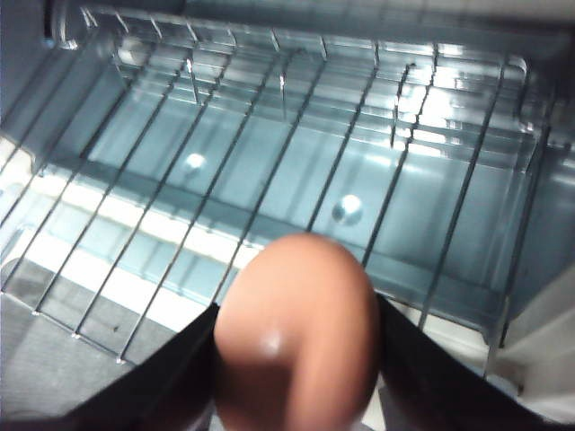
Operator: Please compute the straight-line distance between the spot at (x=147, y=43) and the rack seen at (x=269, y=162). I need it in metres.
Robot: Approximately 0.114 metres.
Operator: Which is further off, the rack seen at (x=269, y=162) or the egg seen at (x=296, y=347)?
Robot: The rack, by depth.
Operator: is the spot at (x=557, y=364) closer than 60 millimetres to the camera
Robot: no
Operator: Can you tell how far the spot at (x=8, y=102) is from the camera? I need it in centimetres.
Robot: 21.9 centimetres.
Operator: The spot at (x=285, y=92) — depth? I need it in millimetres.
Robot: It's roughly 232 millimetres from the lens.
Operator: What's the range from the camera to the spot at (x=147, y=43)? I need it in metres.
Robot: It's roughly 0.260 metres from the lens.
